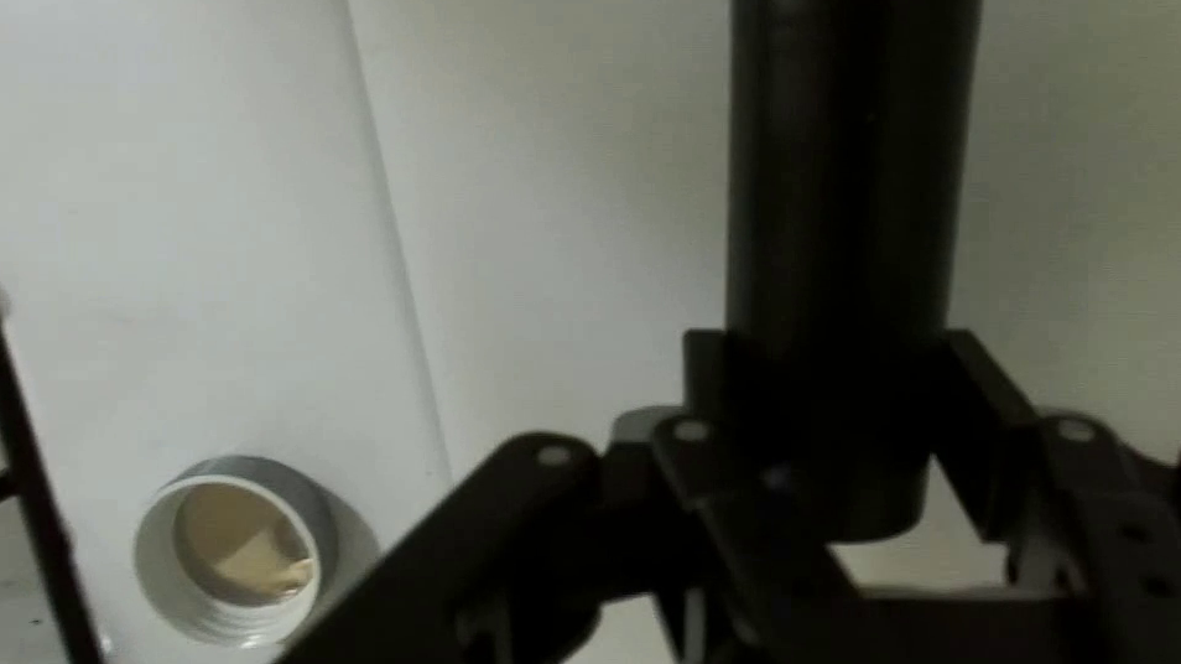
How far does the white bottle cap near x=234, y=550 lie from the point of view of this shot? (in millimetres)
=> 226 mm
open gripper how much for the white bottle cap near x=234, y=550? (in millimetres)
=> 46 mm
